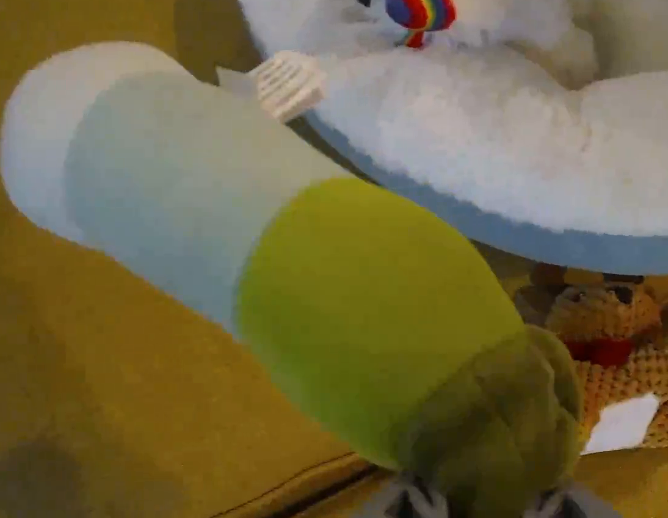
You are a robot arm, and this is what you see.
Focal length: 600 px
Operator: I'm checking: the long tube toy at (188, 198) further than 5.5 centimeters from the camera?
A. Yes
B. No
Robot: A. Yes
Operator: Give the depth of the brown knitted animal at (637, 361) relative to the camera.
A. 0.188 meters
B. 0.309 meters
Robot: B. 0.309 meters
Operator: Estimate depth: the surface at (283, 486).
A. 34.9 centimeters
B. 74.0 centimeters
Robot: A. 34.9 centimeters
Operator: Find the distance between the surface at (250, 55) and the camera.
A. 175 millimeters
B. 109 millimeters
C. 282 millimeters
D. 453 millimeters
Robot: D. 453 millimeters
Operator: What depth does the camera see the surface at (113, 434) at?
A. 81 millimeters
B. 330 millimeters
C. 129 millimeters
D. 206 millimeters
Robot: B. 330 millimeters
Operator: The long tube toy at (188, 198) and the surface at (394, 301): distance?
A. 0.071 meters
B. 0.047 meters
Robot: B. 0.047 meters
